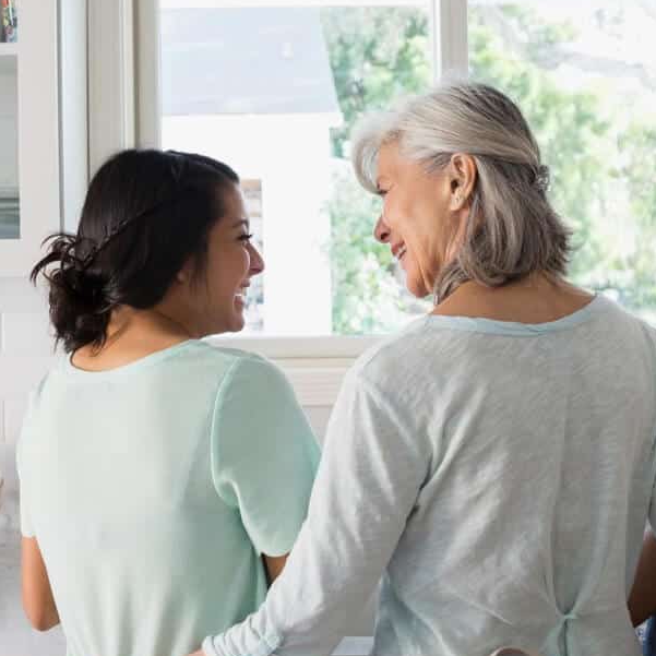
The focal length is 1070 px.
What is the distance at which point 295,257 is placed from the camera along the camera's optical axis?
2276 mm

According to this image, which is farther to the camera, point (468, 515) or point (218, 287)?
point (218, 287)

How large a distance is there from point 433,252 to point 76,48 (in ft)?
4.13

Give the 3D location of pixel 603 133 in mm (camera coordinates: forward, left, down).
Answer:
(2248, -579, -409)

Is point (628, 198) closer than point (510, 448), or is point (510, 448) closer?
point (510, 448)

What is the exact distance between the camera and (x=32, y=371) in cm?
217

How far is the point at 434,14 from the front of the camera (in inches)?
86.6

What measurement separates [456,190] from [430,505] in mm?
293

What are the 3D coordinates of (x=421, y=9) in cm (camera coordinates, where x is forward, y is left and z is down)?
(225, -20, -67)

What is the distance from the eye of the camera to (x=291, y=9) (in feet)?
7.36

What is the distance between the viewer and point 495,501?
3.04ft

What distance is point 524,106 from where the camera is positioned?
224 cm

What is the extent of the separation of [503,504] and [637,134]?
152 cm

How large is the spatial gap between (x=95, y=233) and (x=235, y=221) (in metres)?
0.15

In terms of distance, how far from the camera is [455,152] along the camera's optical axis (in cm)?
100

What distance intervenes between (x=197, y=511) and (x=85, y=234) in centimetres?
32

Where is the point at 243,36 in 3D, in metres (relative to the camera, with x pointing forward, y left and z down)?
(2.26, 0.18, -0.62)

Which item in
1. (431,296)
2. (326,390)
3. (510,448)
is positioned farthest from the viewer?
(326,390)

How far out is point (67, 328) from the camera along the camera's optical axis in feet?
3.65

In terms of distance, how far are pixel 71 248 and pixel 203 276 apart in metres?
0.15

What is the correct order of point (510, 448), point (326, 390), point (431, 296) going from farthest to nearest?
point (326, 390)
point (431, 296)
point (510, 448)

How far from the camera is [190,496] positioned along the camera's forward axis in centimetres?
102

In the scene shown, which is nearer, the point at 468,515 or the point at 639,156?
the point at 468,515
